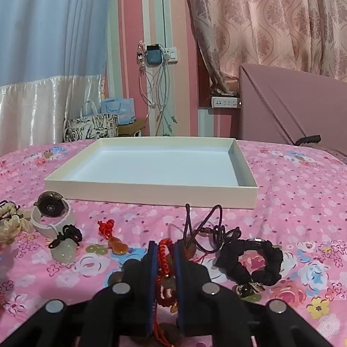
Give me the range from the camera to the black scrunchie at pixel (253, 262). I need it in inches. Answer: 7.7 inches
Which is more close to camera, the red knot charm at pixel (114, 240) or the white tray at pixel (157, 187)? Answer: the red knot charm
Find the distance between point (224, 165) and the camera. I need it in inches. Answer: 16.9 inches
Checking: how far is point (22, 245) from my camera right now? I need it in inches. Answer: 8.4 inches
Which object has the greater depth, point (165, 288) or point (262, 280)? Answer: point (262, 280)
